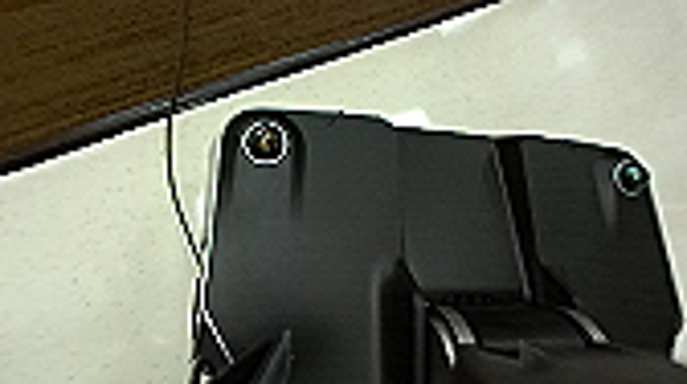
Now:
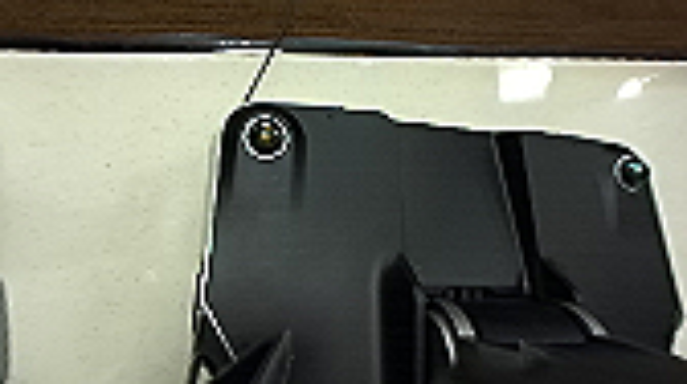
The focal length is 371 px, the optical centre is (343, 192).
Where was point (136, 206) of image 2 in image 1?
[119, 310]
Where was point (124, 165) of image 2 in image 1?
[91, 275]
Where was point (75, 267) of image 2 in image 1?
out of view
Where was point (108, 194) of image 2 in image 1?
[85, 309]
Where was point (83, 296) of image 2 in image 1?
out of view
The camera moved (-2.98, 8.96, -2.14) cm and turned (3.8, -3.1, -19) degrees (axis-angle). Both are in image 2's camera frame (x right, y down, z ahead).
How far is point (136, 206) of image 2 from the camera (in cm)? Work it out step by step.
Match in image 1: (119, 310)
Lens distortion: small
Without the rotation = (119, 310) rotated by (-3.8, 3.1, 19) degrees = (113, 257)
Shift in y = 257 − 206 = 51 px
Pixels from centre = 257 − 192 = 65 px
Depth = (focal length × move down − pixels from centre × move ahead) / shift = (371 × 8.96 − 65 × (-2.14)) / 51 = (3324.16 − (-139.1)) / 51 = 3463.26 / 51 = 67.9 cm
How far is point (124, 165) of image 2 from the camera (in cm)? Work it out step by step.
Match in image 1: (91, 275)
Lens distortion: small
Without the rotation = (91, 275) rotated by (-3.8, 3.1, 19) degrees = (100, 216)
Shift in y = 216 − 165 = 51 px
Pixels from centre = 216 − 192 = 24 px
Depth = (focal length × move down − pixels from centre × move ahead) / shift = (371 × 8.96 − 24 × (-2.14)) / 51 = (3324.16 − (-51.36)) / 51 = 3375.52 / 51 = 66.2 cm
